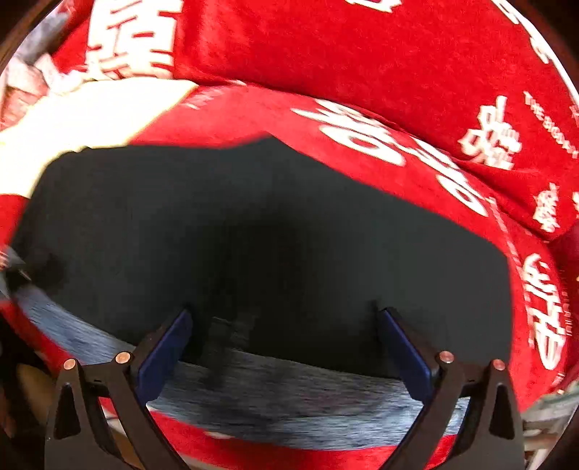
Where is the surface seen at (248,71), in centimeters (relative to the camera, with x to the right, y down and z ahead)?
(-6.7, -33.4, 32.5)

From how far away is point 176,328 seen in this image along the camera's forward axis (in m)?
0.094

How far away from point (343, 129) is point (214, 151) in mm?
207

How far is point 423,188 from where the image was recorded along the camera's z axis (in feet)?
0.802

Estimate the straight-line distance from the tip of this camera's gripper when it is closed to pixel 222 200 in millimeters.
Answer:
86

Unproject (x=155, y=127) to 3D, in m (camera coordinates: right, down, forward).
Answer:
(-0.174, -0.161, 0.234)

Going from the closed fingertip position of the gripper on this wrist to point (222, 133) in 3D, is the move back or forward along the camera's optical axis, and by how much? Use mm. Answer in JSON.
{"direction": "forward", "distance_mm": 101}

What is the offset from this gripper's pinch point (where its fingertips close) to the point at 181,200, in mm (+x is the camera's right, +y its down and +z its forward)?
(-76, -70, 19)

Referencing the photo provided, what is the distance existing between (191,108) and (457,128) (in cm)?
47.9

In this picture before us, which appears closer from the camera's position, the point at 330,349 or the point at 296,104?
the point at 330,349

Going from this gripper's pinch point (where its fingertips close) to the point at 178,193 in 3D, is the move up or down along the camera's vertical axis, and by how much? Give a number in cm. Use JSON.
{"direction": "up", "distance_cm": 7.6}

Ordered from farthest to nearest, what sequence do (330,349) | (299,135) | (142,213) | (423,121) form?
(423,121)
(299,135)
(142,213)
(330,349)

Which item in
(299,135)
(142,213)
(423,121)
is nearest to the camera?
(142,213)

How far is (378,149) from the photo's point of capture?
0.272 m

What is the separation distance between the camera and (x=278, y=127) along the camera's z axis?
0.837 feet

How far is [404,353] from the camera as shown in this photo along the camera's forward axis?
0.268 ft

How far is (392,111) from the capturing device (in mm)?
323

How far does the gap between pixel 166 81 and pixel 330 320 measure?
53.0cm

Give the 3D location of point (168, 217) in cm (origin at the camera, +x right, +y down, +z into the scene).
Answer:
(-8.1, -2.1, 14.1)

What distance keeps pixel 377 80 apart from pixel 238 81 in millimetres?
264

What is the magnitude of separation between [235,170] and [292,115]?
7.29 inches

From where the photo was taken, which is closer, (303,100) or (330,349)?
(330,349)

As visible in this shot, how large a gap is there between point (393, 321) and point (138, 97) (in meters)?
0.497

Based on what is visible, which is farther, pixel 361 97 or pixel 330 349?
pixel 361 97

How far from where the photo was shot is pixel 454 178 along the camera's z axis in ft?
1.001

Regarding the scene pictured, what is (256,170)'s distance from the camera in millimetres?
166

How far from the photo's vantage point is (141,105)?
0.271 metres
